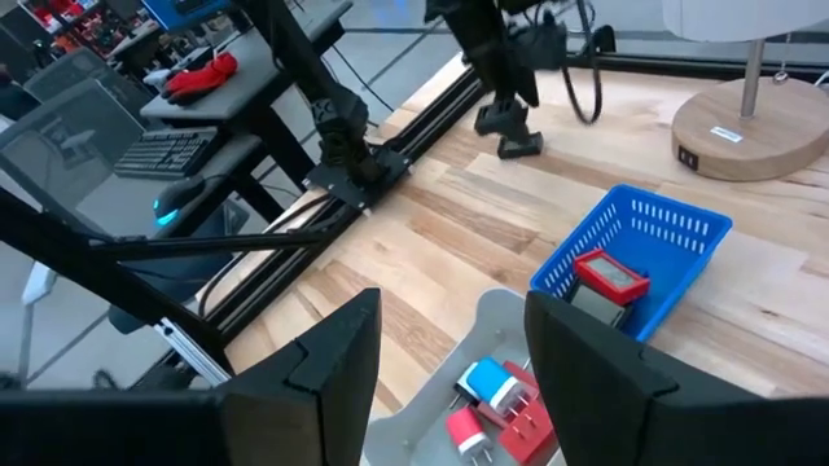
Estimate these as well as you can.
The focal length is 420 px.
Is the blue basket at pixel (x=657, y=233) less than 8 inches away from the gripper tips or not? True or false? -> False
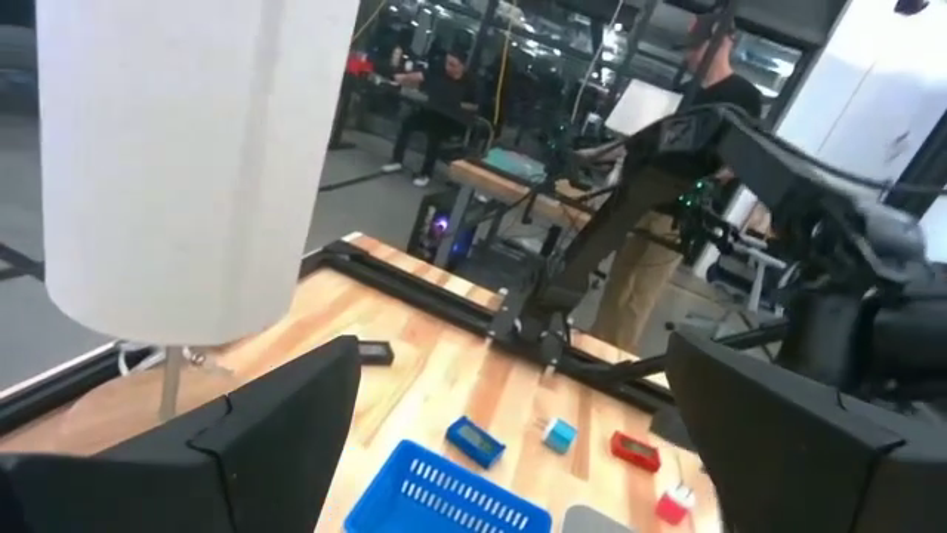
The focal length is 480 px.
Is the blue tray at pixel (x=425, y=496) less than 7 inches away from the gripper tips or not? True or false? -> False
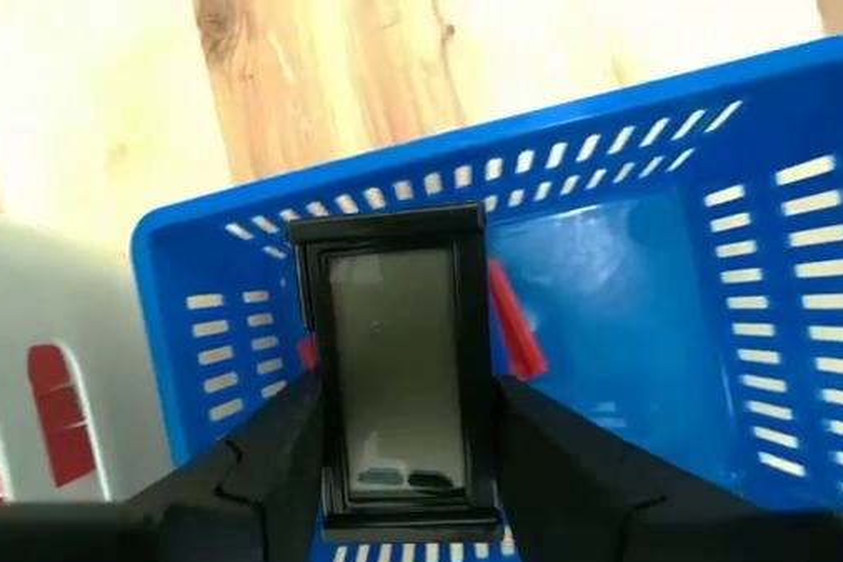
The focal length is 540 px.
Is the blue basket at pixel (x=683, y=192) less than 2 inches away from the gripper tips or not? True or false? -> False
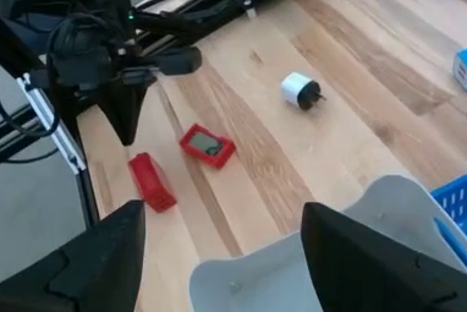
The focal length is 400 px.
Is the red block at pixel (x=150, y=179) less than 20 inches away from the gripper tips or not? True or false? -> True
